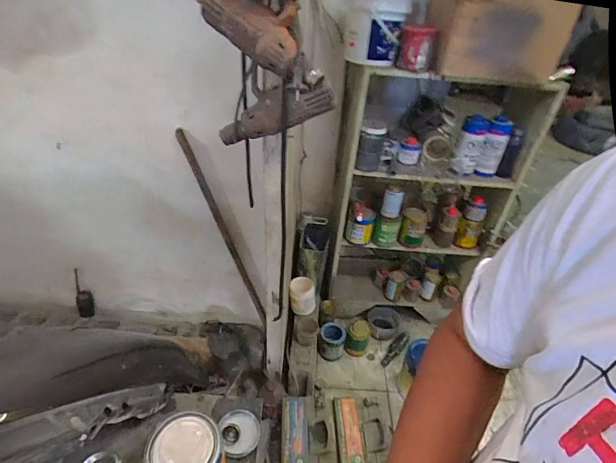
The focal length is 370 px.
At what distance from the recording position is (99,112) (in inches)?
38.45

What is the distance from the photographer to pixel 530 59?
1.132 m

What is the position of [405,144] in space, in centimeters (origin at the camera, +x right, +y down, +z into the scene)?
(38.1, -34.0, 143.3)

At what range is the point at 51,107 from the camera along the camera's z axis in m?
1.003

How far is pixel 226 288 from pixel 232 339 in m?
0.222

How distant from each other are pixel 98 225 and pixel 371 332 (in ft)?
4.098

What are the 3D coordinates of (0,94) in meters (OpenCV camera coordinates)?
(-0.847, -0.376, 1.010)

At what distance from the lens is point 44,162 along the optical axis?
1130 millimetres

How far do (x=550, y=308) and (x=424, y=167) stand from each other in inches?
45.53

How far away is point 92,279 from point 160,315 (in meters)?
0.304

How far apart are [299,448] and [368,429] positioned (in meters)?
0.231

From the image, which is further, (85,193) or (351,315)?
(351,315)

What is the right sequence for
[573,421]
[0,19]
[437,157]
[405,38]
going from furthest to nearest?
[437,157] → [405,38] → [0,19] → [573,421]

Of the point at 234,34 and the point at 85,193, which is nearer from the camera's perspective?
the point at 234,34

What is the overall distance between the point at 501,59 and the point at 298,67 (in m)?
0.857

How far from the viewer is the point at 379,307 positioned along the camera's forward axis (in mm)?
1812

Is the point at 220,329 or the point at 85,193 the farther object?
the point at 220,329

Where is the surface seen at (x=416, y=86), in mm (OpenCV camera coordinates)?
(449, -597, 1515)

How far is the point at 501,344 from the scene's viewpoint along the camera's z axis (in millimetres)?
340

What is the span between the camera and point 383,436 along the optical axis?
117.7cm

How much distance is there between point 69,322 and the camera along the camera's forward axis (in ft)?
5.102

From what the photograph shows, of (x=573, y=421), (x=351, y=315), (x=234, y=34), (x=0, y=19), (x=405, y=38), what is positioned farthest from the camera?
(x=351, y=315)

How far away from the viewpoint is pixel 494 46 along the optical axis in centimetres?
112.1
